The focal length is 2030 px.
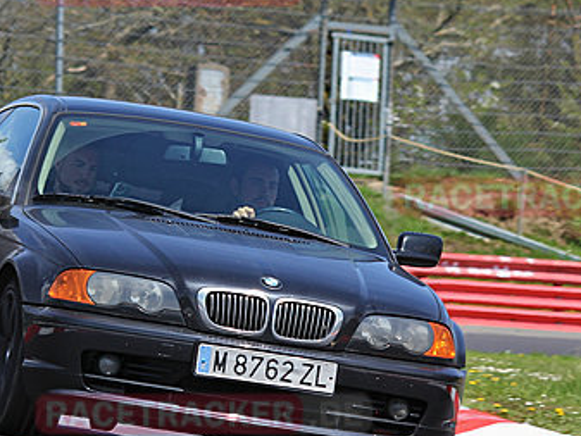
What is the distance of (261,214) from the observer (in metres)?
8.92

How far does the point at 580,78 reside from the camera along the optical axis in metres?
29.9

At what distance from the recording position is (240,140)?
30.5 ft

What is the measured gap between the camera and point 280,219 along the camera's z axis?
352 inches

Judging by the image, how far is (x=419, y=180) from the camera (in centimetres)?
3162

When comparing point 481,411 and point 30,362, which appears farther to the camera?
point 481,411

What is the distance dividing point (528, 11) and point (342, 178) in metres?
21.1

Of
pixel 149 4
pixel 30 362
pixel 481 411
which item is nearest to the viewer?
pixel 30 362

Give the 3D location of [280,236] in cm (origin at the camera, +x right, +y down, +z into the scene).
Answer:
(-4, 8, 870)

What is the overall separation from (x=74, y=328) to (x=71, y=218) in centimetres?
78

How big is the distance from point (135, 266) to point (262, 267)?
20.2 inches

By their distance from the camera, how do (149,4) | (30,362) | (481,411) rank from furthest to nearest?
(149,4) > (481,411) > (30,362)

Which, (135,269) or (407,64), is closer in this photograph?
(135,269)

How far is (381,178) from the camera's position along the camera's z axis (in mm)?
31468

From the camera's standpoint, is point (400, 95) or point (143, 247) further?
point (400, 95)

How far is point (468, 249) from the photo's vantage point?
31244 mm

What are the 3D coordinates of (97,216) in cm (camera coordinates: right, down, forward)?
(-80, -1, 841)

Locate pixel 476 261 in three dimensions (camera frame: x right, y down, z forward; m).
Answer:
(2.51, 0.58, 27.48)

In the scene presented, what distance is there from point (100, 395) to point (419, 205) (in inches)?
955

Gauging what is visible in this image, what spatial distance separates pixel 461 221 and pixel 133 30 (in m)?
6.23

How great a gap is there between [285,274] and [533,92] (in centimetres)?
2275

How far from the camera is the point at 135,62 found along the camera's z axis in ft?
93.6

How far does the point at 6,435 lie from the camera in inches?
322
